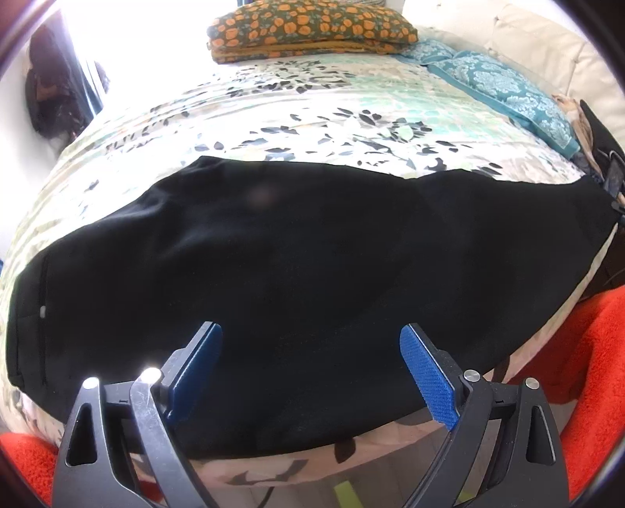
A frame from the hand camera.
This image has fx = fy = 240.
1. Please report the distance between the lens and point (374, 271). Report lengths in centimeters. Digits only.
17.3
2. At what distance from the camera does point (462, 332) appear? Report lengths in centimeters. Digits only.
14.4
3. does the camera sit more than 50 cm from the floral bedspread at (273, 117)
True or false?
False
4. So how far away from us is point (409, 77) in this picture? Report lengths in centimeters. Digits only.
58.1
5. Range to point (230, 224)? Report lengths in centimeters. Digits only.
18.8
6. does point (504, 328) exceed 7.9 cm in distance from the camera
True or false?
True
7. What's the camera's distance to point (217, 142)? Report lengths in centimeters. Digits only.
30.7
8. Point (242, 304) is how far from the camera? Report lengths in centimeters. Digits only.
15.5
